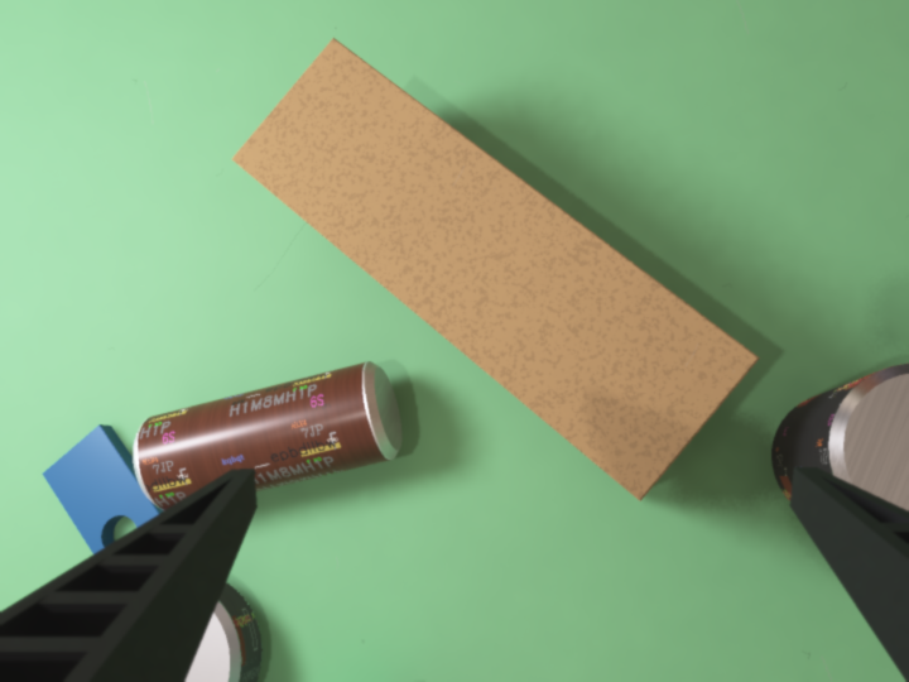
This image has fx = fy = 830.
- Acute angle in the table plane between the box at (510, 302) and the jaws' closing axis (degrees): 41
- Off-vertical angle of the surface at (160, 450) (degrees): 83
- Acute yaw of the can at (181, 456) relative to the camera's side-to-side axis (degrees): 13
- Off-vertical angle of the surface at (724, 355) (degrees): 90
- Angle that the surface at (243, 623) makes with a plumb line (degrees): 0
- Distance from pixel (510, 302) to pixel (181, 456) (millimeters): 192
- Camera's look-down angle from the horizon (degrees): 76
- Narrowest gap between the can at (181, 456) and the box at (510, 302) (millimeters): 34
